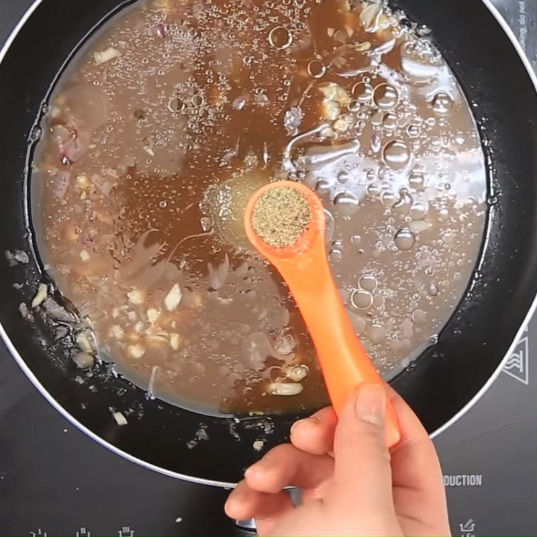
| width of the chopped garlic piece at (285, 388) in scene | 0.2 inches |
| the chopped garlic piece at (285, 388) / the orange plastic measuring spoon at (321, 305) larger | the orange plastic measuring spoon |
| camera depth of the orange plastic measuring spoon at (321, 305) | 14.6 inches |
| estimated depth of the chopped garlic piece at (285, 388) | 16.6 inches |
